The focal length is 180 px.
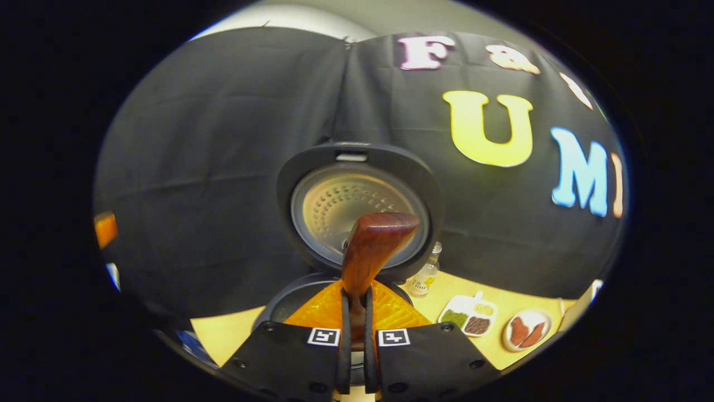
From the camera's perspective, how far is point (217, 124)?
576 millimetres

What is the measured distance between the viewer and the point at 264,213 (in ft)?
2.65

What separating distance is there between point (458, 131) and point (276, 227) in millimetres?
941

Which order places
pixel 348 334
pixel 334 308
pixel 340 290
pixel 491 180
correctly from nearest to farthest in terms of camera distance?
1. pixel 348 334
2. pixel 334 308
3. pixel 340 290
4. pixel 491 180

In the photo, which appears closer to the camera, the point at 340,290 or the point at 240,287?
the point at 340,290

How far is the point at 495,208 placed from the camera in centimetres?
50.5

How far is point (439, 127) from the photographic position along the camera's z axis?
55.7 centimetres

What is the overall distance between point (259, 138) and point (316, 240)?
764 mm

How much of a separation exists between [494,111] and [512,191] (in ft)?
1.09

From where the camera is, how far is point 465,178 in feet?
1.79

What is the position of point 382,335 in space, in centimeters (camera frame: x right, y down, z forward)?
(1.1, 6.9, 6.0)

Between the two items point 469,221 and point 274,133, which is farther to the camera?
point 274,133

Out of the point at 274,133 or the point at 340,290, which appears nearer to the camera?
the point at 340,290

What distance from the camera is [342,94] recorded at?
2.582 ft

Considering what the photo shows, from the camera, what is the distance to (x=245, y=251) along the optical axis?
70.3cm

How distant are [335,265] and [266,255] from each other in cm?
67.1

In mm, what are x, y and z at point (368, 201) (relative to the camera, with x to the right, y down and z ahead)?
(11, -3, 219)

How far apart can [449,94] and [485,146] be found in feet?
0.86

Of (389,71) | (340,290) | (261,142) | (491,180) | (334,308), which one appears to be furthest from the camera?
(261,142)

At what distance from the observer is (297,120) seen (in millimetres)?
789

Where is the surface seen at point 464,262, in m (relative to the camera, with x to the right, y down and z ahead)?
(0.414, 0.262, 0.584)

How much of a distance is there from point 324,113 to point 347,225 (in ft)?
2.70

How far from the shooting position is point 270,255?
2.596 feet
